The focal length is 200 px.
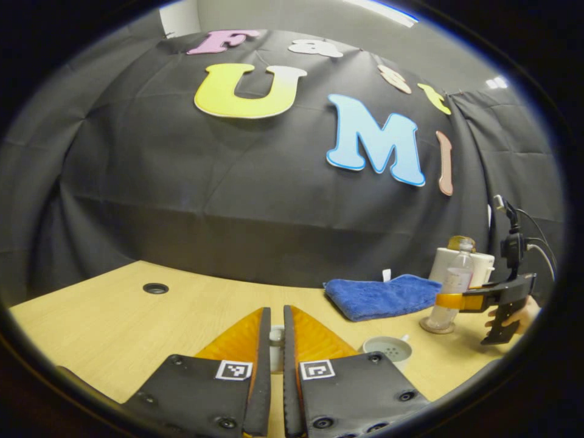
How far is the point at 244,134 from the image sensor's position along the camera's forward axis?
18.63 inches

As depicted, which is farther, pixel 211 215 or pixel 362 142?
pixel 362 142

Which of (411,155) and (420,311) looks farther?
(411,155)

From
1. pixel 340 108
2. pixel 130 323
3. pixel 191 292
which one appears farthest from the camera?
pixel 340 108

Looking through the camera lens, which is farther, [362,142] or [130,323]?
[362,142]

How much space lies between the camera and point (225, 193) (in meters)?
0.461

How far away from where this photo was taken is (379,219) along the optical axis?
53.6 centimetres

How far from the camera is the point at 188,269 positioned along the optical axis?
0.458 metres

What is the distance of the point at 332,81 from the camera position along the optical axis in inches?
20.89

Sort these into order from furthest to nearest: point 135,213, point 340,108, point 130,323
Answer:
point 340,108 → point 135,213 → point 130,323

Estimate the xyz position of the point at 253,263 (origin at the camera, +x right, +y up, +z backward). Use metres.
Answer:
(-0.097, -0.132, -0.483)

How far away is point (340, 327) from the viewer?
0.979 feet

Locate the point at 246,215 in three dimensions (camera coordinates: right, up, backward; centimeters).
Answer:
(-11.2, 1.0, -47.2)

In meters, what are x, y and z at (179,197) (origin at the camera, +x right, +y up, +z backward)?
(-0.285, 0.065, -0.433)

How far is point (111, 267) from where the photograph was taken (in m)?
0.385

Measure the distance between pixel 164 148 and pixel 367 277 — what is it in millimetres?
723

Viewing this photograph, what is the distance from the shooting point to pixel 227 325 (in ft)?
0.830

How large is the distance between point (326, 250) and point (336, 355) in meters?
0.448

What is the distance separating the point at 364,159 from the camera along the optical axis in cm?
53.0

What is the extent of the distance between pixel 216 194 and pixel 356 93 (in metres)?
0.630

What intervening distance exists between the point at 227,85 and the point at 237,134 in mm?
224

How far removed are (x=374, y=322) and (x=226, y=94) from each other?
768 millimetres

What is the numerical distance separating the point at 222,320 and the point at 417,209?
0.653 metres
